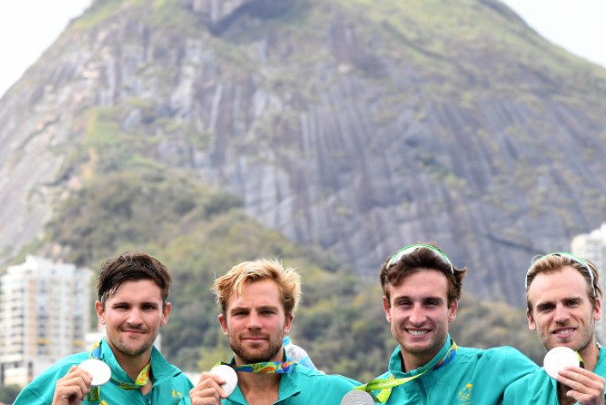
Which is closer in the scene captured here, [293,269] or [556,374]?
[556,374]

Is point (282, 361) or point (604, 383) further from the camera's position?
point (282, 361)

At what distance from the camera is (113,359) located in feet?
29.9

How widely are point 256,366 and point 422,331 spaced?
971mm

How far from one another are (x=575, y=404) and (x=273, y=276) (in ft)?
6.20

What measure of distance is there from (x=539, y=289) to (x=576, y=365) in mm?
698

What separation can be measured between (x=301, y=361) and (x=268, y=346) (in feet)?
2.97

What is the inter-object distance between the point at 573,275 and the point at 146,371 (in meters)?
2.58

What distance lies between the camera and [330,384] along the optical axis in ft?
29.3

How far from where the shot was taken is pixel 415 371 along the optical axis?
339 inches

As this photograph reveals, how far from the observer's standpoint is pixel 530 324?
867cm

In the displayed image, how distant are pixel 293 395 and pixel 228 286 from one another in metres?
0.71

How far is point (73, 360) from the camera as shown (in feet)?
29.5

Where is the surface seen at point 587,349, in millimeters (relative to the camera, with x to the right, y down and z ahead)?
(1488, 769, 8174)

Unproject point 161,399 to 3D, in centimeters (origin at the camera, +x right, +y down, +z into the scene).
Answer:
(-81, 113, 910)

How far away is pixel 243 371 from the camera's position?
884 centimetres

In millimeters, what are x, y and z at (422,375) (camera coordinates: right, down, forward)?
(653, 948, 8608)

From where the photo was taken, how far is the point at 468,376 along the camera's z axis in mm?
8603

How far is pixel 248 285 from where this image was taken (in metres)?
8.73

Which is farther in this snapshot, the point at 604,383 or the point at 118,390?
the point at 118,390

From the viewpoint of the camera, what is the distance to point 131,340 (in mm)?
8966
